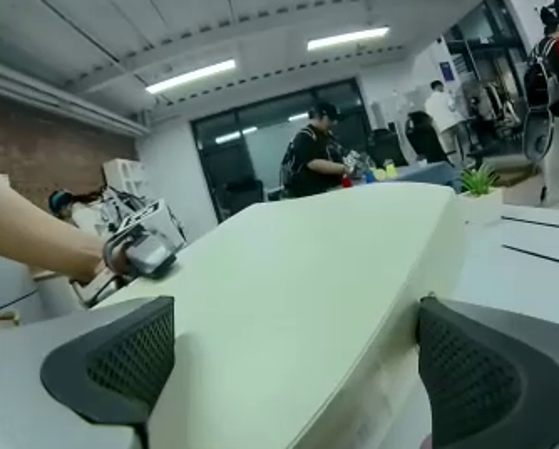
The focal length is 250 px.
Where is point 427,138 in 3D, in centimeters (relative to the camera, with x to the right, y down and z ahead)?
(116.3, -64.2, 171.1)

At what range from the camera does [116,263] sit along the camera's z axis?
0.853 ft

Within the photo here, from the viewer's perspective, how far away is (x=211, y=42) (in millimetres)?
2428

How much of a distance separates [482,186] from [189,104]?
16.809ft

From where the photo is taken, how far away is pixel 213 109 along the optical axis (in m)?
4.464

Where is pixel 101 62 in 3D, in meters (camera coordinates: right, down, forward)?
(-2.210, -1.840, 2.325)

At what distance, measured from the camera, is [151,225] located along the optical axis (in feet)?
0.958

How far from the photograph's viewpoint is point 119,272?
10.32 inches

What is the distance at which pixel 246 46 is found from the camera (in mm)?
2943

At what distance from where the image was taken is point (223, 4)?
6.559ft

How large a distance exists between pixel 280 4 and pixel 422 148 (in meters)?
2.245

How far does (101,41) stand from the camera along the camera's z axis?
1951 millimetres

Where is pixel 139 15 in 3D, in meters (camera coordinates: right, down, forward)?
(-1.433, -1.971, 1.804)

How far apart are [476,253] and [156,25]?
317.1 centimetres

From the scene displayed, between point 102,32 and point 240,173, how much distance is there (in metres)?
3.317

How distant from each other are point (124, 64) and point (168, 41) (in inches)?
24.94

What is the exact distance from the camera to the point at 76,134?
2881 mm
